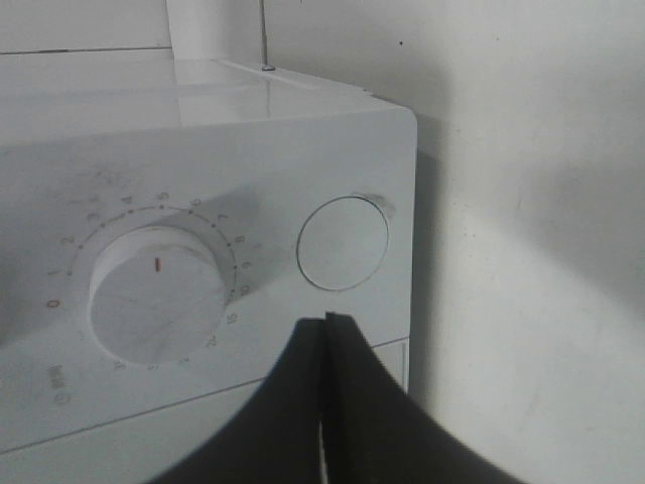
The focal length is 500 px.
Prompt: How far away from the viewer does the spot at pixel (x=55, y=389) sit? Roughly is fine. Write numbers in words.
Response: Sixteen centimetres

Prompt: I need to know which of the spot at pixel (x=301, y=414) and the spot at pixel (x=177, y=343) is farther from the camera.
Response: The spot at pixel (x=177, y=343)

Prompt: What's the range from the camera to the spot at pixel (x=416, y=23)? Roughly is fine. Write numbers in words.
Response: Twenty centimetres

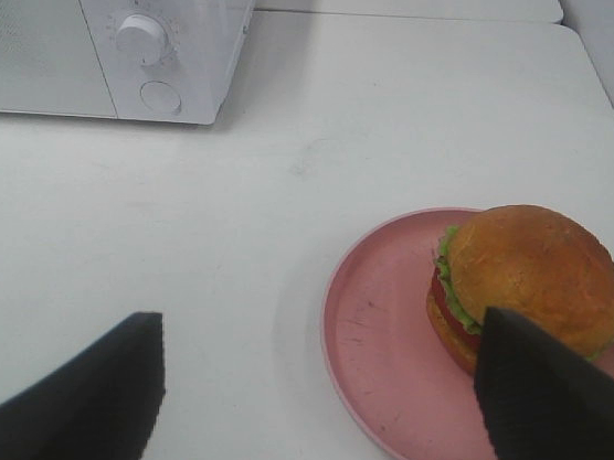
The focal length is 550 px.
Prompt: How far away from the viewer does the spot at pixel (x=226, y=89) sit? Roughly is fine. Write numbers in words.
Response: Fifty-six centimetres

Prompt: I need to know which of the spot at pixel (x=340, y=242) and the spot at pixel (x=159, y=440) is farther from the camera.
Response: The spot at pixel (x=340, y=242)

Prompt: What's the range from the camera to the spot at pixel (x=453, y=337)? Roughly is fine. Write numbers in words.
Response: Thirty-six centimetres

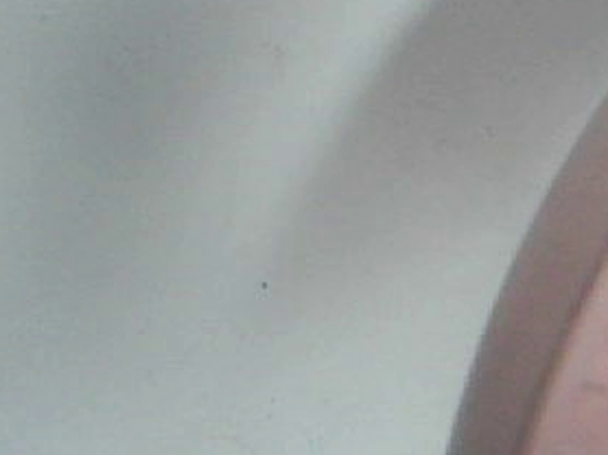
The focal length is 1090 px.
Prompt: How far away from the viewer does the spot at pixel (x=213, y=344) sit? Roughly is fine. Write numbers in words.
Response: Twenty centimetres

Prompt: I need to know which of the spot at pixel (x=53, y=127) and the spot at pixel (x=232, y=429) is farther from the camera.
Response: The spot at pixel (x=232, y=429)

Prompt: What's the range from the camera to the spot at pixel (x=134, y=213)? Roughly is fine. Write numbers in words.
Response: Nineteen centimetres

